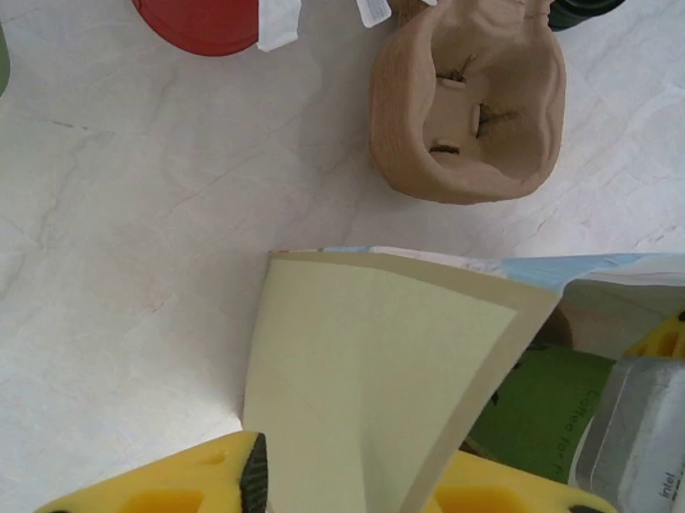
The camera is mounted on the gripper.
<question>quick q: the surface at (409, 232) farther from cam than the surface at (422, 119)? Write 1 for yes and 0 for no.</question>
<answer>1</answer>
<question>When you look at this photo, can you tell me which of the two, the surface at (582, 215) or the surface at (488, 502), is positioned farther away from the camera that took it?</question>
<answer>surface at (582, 215)</answer>
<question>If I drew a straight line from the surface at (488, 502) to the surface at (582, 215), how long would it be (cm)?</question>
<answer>40.9</answer>
